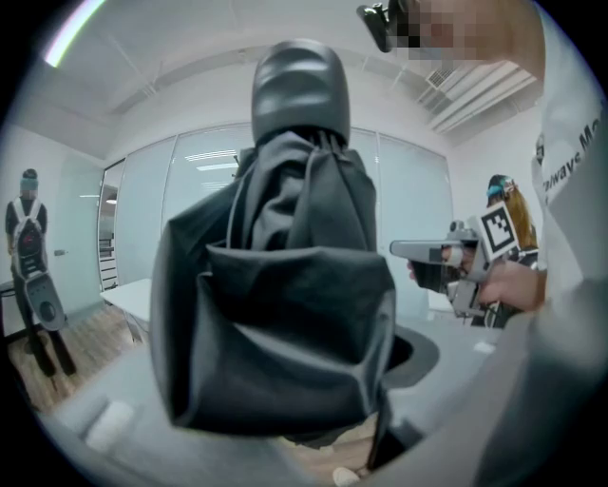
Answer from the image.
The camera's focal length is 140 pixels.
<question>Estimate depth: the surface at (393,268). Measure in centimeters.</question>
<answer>Approx. 139.7cm.</answer>
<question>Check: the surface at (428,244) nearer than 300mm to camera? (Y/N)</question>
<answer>Y.</answer>
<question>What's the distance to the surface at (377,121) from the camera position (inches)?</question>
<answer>Approx. 53.3in.</answer>
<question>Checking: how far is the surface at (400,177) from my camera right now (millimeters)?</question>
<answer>Approx. 1442mm.</answer>
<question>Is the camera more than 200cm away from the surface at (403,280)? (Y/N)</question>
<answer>N.</answer>
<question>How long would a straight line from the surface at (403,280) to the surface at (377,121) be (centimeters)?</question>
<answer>Approx. 194.5cm.</answer>
